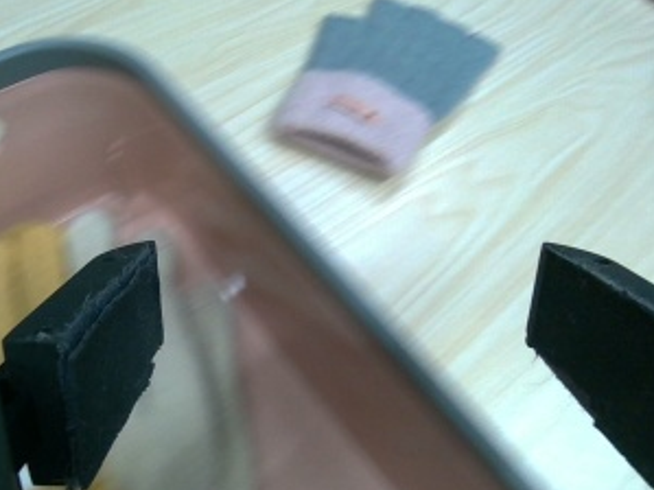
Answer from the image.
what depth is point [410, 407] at roughly 0.138 metres
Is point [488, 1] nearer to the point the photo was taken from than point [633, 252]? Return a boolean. false
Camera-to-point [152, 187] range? roughly 0.226 metres
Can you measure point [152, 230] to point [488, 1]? roughly 0.307 metres
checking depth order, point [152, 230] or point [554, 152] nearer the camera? point [152, 230]
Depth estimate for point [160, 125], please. roughly 0.176 metres
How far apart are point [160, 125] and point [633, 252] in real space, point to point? roughly 0.255 metres
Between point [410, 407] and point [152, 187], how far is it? roughly 0.158 metres
